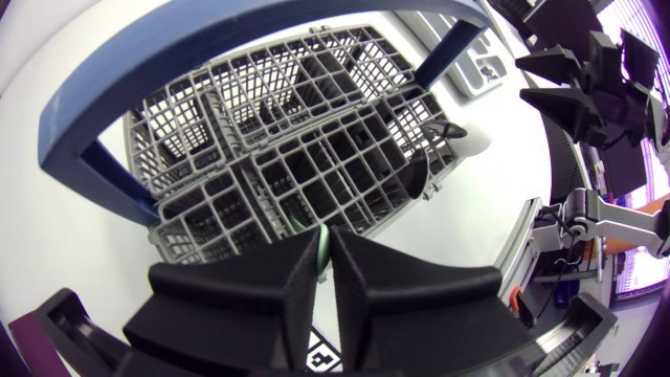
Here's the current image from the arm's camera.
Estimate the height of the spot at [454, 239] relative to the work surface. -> It's 0.0 cm up.
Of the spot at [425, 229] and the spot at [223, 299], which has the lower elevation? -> The spot at [425, 229] is lower.
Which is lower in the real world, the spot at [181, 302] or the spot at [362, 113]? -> The spot at [362, 113] is lower.
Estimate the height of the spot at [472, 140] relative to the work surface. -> Its height is 14.2 cm.
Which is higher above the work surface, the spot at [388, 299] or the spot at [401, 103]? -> It's the spot at [388, 299].
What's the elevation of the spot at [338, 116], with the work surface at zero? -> It's 11.8 cm up.
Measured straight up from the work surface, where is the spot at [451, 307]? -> It's 20.7 cm up.
